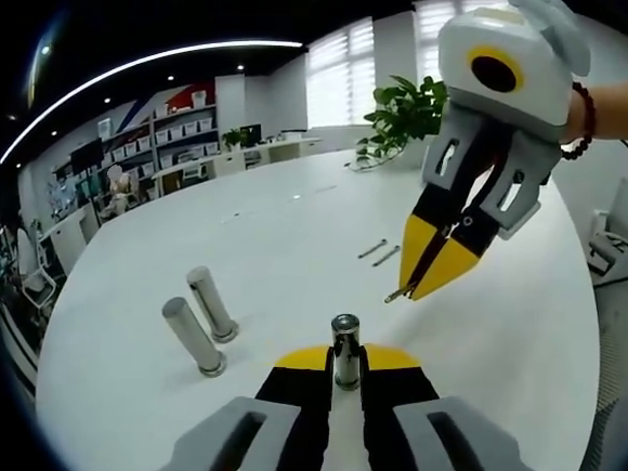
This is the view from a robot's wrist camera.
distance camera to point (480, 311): 0.16 metres
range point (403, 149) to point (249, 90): 5.21 metres
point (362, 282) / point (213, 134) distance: 5.17 metres
